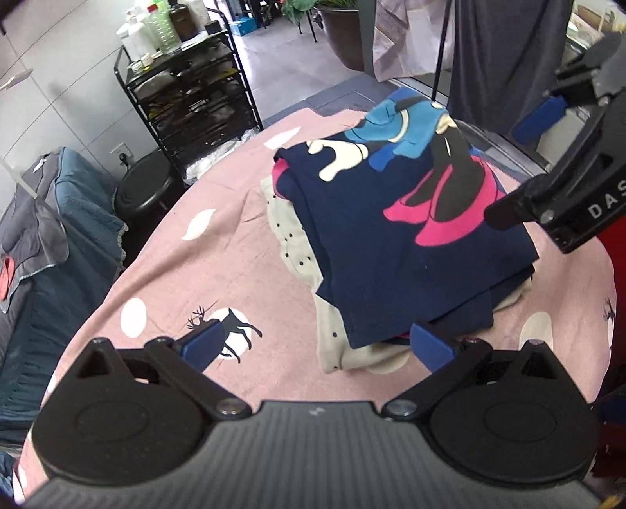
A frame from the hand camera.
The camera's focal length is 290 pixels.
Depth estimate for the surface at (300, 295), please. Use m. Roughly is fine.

0.38

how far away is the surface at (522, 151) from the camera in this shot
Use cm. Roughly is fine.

111

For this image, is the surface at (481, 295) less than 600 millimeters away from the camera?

yes

